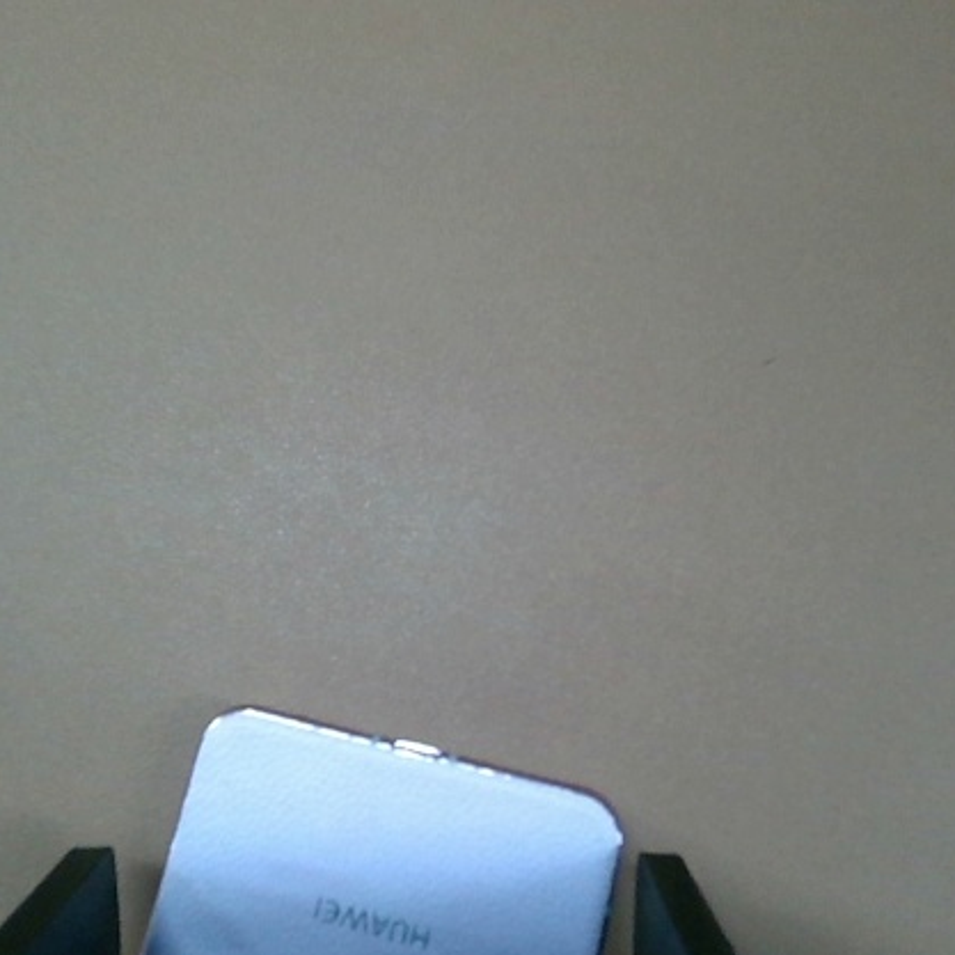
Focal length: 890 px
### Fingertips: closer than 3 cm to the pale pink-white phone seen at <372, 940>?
yes

